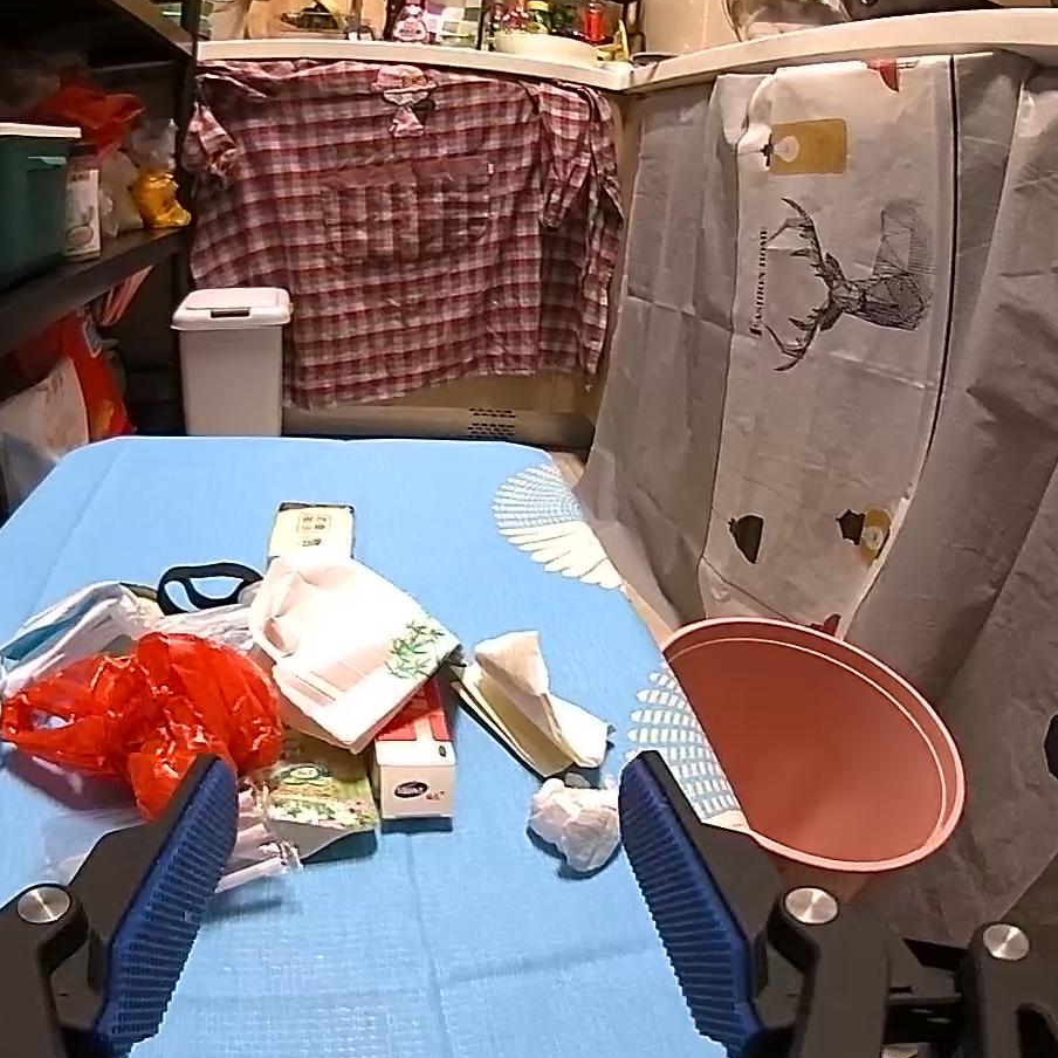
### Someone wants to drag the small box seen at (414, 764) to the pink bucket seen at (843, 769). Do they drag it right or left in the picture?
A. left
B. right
B

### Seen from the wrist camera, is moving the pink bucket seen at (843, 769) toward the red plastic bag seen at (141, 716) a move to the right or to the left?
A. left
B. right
A

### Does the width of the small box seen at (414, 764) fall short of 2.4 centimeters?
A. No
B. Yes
A

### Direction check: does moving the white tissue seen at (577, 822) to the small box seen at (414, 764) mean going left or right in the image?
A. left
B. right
A

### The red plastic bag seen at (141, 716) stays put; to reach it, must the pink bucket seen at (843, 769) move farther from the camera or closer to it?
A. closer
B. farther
A

